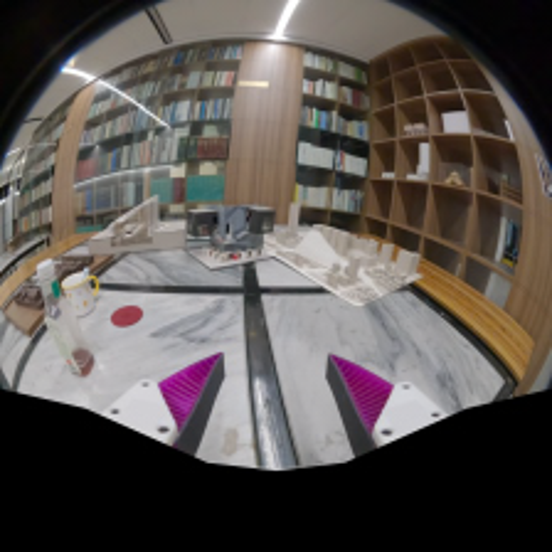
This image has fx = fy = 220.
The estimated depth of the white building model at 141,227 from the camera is 0.87m.
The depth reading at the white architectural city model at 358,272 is 0.81m.
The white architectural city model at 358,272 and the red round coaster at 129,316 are 0.79m apart.
